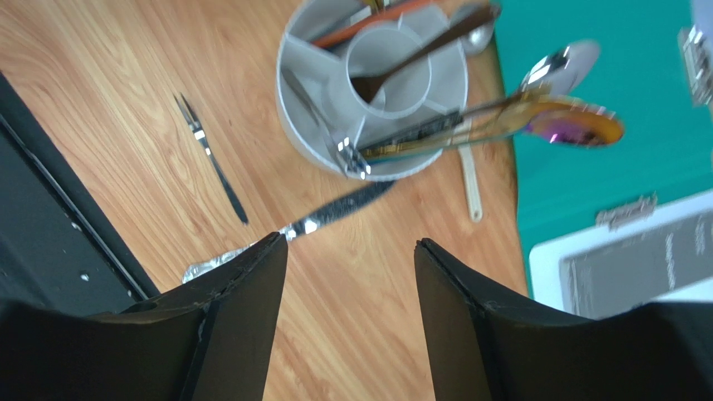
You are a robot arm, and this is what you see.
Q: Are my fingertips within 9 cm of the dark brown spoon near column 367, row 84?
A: No.
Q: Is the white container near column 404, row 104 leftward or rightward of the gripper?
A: The white container near column 404, row 104 is positioned to the gripper's right.
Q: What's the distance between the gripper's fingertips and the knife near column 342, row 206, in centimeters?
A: The Euclidean distance from the gripper fingertips to the knife near column 342, row 206 is 21 cm.
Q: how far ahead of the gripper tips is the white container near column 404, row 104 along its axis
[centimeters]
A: Ignoring sideways offset, the white container near column 404, row 104 is ahead of the fingertips along the approach axis by 15 cm.
